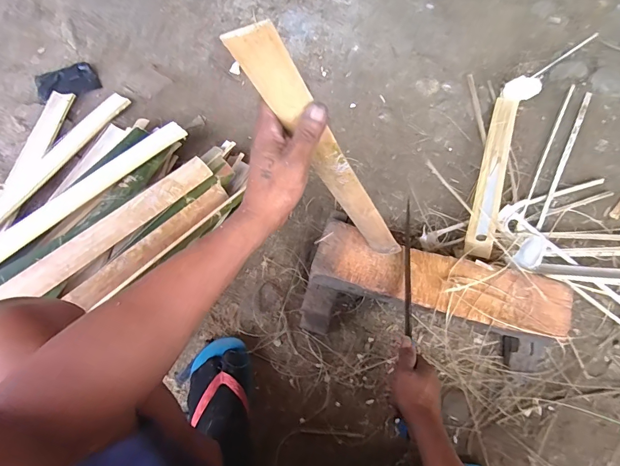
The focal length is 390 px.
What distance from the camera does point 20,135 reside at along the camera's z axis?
84.8 centimetres

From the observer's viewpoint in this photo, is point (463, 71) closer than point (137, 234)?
No

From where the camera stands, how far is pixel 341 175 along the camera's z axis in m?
0.451

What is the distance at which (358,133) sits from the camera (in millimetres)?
940

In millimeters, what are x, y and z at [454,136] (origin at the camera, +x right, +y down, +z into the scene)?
(350, -233, 937)

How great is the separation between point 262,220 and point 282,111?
10.5 cm

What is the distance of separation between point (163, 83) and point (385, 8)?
0.627 metres

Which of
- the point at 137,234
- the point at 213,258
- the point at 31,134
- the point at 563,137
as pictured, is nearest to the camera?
the point at 213,258

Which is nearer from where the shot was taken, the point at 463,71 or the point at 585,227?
the point at 585,227

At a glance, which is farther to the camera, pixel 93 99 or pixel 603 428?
pixel 93 99

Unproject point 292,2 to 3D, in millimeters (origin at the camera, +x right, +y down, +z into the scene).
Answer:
(-49, -641, 1074)

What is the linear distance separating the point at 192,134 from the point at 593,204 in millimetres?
915

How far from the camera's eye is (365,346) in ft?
2.373

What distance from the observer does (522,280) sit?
663mm

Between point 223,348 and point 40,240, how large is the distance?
1.149ft

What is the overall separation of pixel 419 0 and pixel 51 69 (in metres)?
0.986

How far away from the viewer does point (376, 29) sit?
102.9 centimetres

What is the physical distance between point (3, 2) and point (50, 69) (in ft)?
0.987

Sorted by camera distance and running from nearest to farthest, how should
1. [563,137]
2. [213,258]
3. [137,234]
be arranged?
[213,258], [137,234], [563,137]

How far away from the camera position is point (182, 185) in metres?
0.680

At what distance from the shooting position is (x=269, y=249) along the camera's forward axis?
785 mm

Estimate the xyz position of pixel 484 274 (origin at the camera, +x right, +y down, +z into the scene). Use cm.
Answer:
(30.4, 7.2, 67.1)

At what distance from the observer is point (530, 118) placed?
0.976 m
